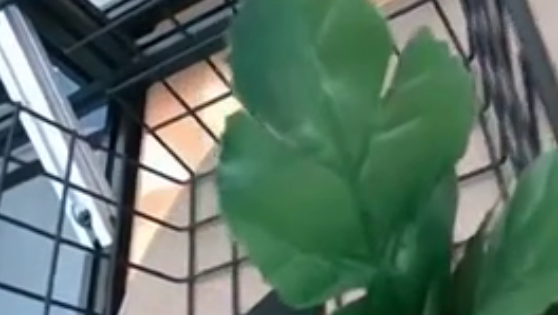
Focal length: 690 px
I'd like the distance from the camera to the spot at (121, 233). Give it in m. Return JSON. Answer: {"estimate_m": 0.381}
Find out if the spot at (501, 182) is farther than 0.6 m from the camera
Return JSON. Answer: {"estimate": false}
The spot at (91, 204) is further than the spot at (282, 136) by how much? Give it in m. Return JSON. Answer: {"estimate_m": 0.291}
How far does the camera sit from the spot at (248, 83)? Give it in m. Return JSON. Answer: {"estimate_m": 0.084}
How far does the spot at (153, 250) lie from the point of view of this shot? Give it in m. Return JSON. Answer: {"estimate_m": 0.360}
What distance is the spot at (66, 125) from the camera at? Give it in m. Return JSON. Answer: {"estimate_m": 0.379}
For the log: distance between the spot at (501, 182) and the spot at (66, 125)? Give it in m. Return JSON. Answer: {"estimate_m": 0.234}
